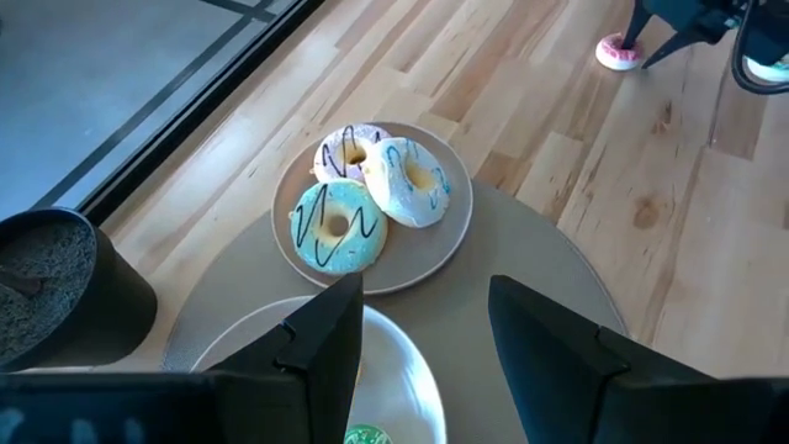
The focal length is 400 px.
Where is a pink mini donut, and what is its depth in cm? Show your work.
Location: (620, 59)
Edge pixels: (600, 42), (638, 64)
Span in pixels = sqrt((638 - 600)**2 + (64 - 42)**2) = 44 px
True span ~ 4.9 cm
Distance = focal length * true span / span in pixels = 400 * 4.9 / 44 = 44.5 cm
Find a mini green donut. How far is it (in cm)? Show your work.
Location: (338, 220)
Edge pixels: (291, 226), (386, 226)
Span in pixels = 386 - 291 = 95 px
True span ~ 8.2 cm
Distance = focal length * true span / span in pixels = 400 * 8.2 / 95 = 34.5 cm
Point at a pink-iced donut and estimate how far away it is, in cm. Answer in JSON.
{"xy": [340, 154], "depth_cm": 38.4}
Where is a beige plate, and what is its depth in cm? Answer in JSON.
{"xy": [417, 248], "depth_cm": 35.7}
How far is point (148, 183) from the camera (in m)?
0.440
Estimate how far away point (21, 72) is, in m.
2.227
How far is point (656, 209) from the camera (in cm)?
35.8
